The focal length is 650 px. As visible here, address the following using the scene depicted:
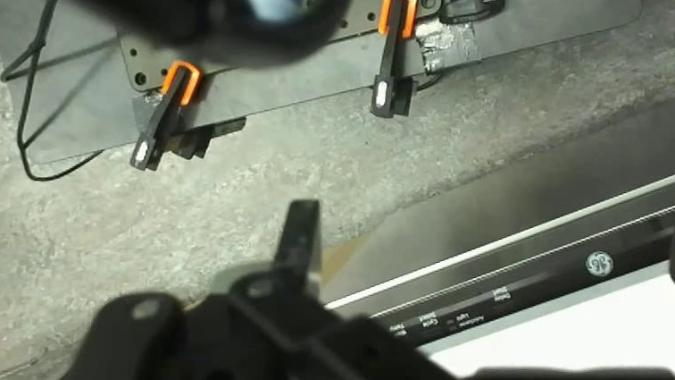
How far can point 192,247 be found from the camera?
1564 mm

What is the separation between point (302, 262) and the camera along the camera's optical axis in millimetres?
129

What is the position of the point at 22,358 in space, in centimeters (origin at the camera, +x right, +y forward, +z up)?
(-79.8, 174.1, -42.4)

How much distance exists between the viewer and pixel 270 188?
148.5 centimetres

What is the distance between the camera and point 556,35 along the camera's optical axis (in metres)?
0.535

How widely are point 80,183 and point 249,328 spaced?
5.296 ft

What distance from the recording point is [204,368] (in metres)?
0.116

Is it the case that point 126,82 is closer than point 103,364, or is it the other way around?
point 103,364

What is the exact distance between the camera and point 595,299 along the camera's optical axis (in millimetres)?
489

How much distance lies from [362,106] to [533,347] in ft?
3.104

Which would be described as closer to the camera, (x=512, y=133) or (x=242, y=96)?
(x=242, y=96)

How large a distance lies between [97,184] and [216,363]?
1579mm

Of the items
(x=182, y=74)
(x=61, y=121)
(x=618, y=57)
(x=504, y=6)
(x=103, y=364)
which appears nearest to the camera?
(x=103, y=364)

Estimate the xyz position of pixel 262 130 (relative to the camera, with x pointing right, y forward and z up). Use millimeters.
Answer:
(-168, 1465, 133)

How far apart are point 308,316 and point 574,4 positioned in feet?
1.629

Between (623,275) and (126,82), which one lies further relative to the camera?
(126,82)

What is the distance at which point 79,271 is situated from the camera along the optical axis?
165.3 centimetres

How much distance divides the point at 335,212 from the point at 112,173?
55.1cm

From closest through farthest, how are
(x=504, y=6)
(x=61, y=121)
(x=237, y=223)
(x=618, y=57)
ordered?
(x=504, y=6), (x=61, y=121), (x=618, y=57), (x=237, y=223)

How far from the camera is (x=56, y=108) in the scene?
0.662m

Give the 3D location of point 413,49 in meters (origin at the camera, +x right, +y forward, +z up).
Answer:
(0.067, 0.565, 0.123)

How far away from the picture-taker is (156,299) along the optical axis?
0.113 metres

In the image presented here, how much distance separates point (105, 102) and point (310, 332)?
601 mm
